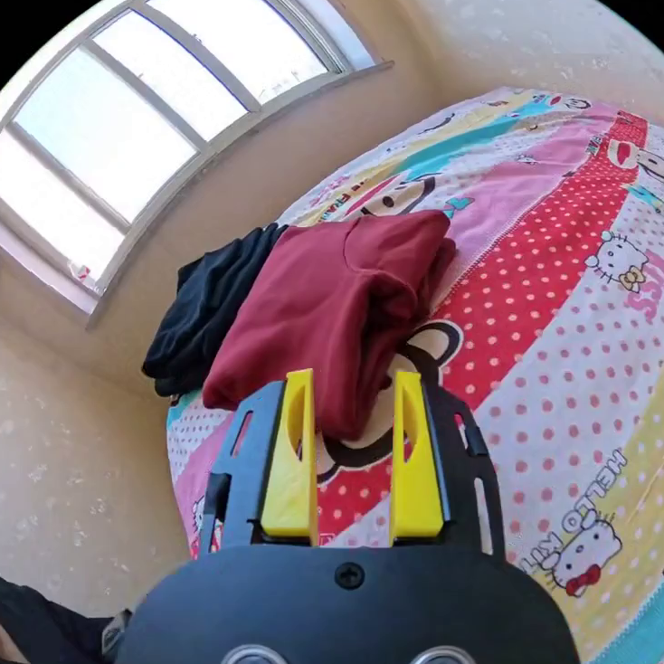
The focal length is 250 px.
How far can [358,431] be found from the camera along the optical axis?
0.175 m

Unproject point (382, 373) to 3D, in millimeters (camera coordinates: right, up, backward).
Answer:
(39, -31, -193)

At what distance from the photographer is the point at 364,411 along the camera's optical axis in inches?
7.06

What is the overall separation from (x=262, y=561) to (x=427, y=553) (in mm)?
36

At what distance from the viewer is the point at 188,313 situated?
1.208 ft

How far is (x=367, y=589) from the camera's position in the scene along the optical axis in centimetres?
3.2

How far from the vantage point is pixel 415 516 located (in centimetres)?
5.2

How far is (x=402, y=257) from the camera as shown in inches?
7.69

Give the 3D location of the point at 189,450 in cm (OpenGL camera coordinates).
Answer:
(-19.6, -15.0, -28.6)

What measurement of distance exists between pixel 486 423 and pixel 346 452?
0.329 feet

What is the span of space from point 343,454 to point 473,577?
148 millimetres

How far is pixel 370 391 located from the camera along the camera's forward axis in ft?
0.610

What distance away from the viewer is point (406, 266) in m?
0.194

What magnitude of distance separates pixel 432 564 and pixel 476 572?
11mm

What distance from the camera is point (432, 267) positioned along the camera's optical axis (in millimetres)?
225

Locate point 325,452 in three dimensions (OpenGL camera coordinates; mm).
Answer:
(-6, -92, -180)
